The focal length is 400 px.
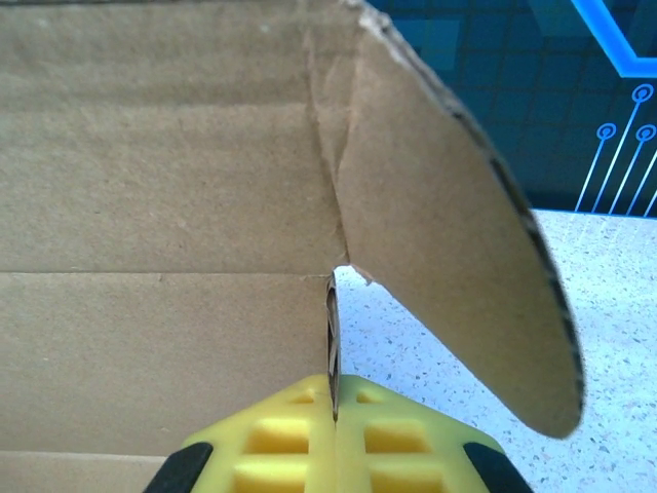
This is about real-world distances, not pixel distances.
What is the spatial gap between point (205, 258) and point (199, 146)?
33 mm

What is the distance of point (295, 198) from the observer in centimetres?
7.9

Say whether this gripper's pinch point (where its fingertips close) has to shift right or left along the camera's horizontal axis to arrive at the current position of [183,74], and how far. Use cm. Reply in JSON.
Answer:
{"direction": "left", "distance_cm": 2.4}

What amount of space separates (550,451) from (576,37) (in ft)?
1.178

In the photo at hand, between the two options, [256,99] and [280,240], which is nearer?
[256,99]

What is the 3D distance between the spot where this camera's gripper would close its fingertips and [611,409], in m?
0.263

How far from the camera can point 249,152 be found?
7.2 cm

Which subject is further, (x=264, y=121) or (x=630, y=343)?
(x=630, y=343)

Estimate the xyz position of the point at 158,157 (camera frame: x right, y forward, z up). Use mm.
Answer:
(-32, 74, 17)

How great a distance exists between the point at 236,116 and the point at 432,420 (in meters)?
0.062

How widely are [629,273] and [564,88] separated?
19.1 cm

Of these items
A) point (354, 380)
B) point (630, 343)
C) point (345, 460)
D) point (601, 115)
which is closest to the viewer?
point (345, 460)

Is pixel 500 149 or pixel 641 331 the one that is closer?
pixel 641 331

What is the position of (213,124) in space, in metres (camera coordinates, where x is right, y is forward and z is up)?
(-0.020, 0.068, 0.021)

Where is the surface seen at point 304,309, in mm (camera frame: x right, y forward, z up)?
(-7, 104, -15)

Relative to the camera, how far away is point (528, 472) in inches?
9.27

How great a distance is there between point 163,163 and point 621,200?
0.525m

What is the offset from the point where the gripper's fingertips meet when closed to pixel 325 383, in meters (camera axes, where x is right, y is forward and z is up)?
(-0.002, -0.007, 0.006)

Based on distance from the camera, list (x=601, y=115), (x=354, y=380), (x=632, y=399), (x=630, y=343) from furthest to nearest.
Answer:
(x=601, y=115), (x=630, y=343), (x=632, y=399), (x=354, y=380)

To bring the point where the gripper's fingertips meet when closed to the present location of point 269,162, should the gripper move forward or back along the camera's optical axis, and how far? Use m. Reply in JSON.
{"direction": "back", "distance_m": 0.020}

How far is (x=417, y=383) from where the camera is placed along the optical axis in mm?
286

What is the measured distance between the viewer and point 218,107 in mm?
65

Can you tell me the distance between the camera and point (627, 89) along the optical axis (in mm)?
388

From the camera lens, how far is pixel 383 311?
1.120ft

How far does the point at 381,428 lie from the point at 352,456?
12mm

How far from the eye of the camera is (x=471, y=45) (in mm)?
393

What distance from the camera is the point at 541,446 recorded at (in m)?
0.247
